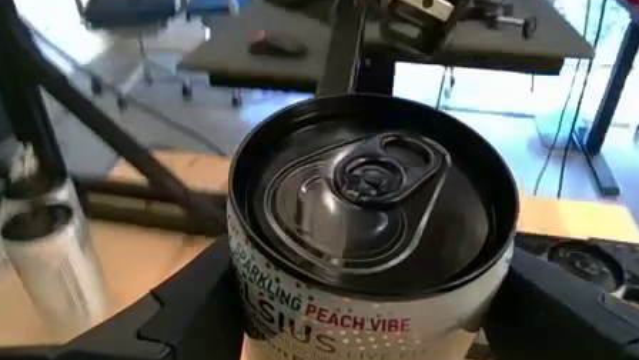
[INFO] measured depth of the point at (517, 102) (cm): 290
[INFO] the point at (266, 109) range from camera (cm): 279
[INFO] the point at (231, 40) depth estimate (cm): 106
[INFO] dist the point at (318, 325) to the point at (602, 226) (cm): 66
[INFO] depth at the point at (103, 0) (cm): 296
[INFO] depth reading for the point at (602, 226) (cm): 61
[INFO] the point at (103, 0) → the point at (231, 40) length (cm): 238
